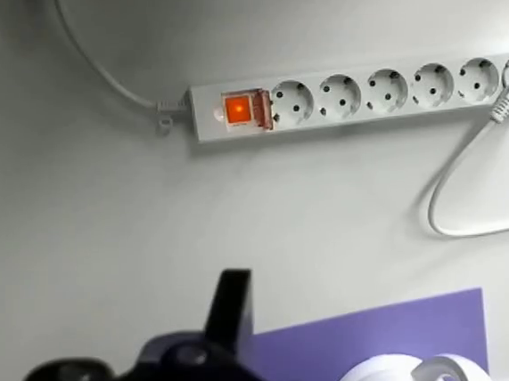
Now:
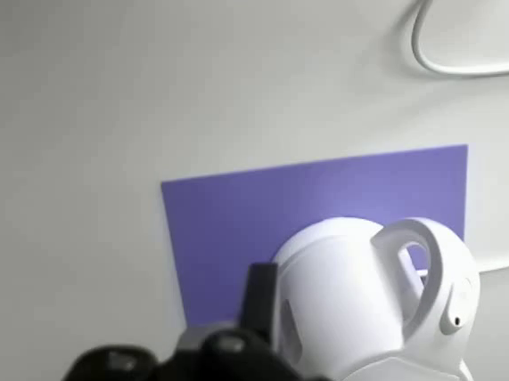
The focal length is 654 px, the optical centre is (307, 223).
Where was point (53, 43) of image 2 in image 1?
[157, 240]
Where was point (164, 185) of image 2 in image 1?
hidden
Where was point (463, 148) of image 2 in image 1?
[478, 290]
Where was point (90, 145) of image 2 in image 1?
[184, 313]
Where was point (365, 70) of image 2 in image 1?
[393, 238]
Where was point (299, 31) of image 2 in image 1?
[341, 214]
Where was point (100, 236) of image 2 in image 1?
out of view
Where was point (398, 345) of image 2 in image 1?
out of view
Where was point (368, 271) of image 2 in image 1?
out of view
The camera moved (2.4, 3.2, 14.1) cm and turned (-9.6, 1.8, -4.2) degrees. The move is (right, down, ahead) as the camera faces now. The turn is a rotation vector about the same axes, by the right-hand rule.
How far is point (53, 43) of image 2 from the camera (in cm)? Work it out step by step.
Same point in image 1: (157, 240)
Lens distortion: small
Corrected for the turn = (157, 240) rotated by (9.6, -1.8, 4.2) degrees = (137, 117)
Shift in x = 137 - 53 = 84 px
Pixels from centre = 137 - 307 = -170 px
Depth = (focal length * move right - pixels from centre * move ahead) / shift = (654 * 2.4 - (-170) * 14.1) / 84 = (1569.6 - (-2397)) / 84 = 3966.6 / 84 = 47.2 cm
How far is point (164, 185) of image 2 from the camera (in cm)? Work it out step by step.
Same point in image 1: hidden, so can't triangulate
Depth by eye ~ 53.1 cm
